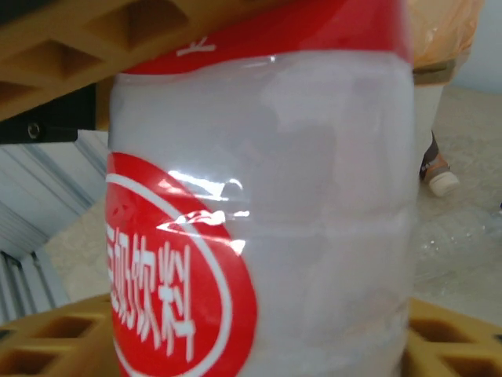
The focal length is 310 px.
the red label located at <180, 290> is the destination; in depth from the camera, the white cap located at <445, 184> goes closer
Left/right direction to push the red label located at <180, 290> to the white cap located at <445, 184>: right.
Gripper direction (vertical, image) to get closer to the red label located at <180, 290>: up.
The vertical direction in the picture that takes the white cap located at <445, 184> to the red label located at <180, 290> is down.
